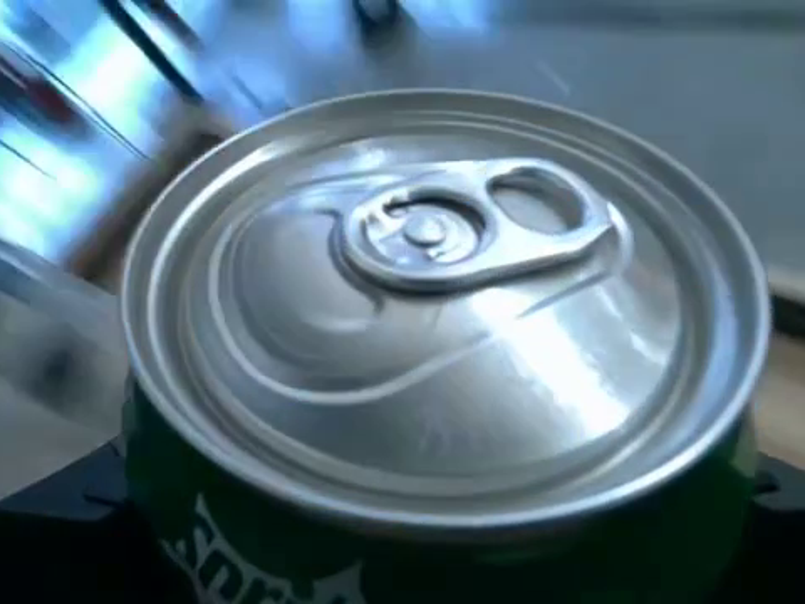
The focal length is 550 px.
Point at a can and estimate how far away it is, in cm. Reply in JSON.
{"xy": [445, 287], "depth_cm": 6.6}
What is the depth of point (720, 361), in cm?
6.3
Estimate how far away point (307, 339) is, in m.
0.066
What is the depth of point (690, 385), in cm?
6.2
